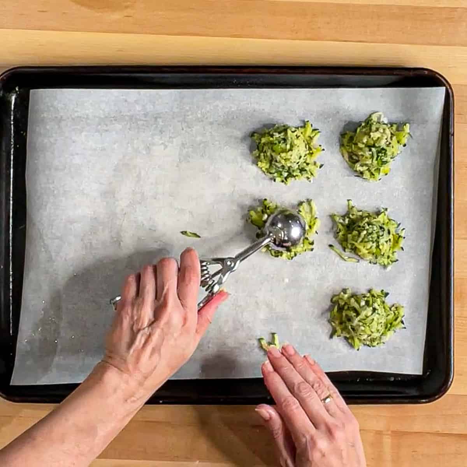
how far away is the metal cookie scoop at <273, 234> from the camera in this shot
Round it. 89 cm.
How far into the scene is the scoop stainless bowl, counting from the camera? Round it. 89 cm.
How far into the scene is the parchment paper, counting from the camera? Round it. 91 cm.
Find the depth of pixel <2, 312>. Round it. 90 cm.
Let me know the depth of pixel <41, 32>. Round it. 92 cm.
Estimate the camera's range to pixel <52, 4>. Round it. 92 cm.
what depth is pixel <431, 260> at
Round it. 91 cm.
